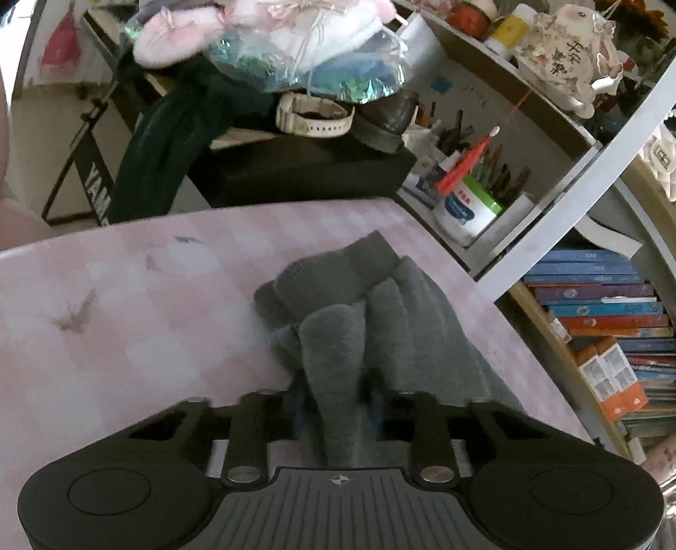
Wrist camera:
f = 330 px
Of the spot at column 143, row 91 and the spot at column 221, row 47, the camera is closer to the spot at column 221, row 47.
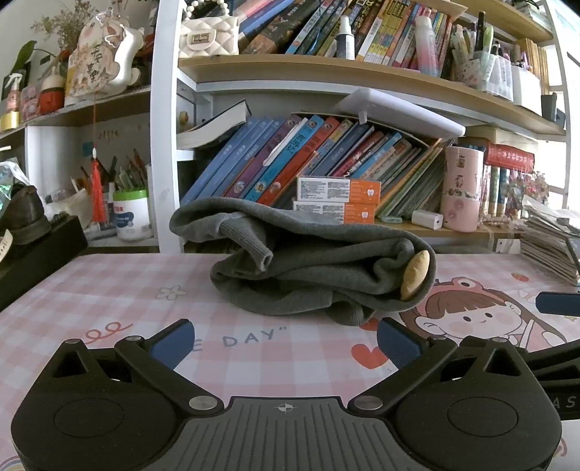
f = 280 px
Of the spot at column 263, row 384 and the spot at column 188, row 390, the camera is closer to the spot at column 188, row 390.
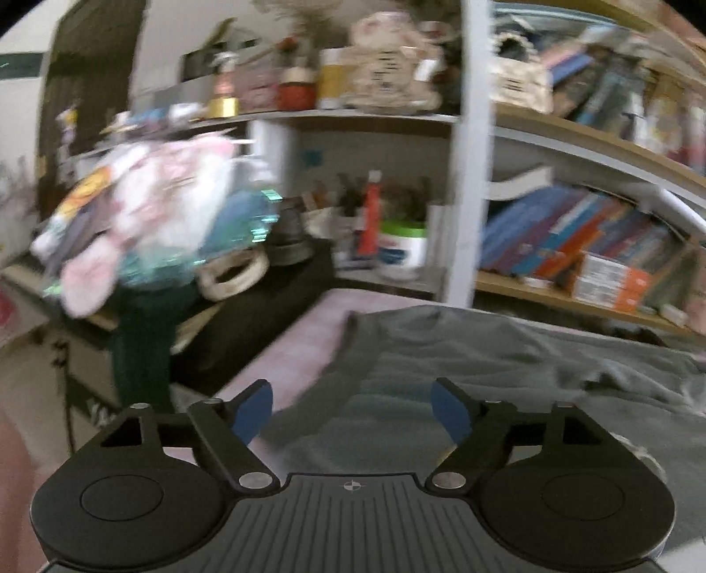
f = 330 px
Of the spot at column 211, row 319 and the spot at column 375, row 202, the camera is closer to the spot at column 211, row 319.
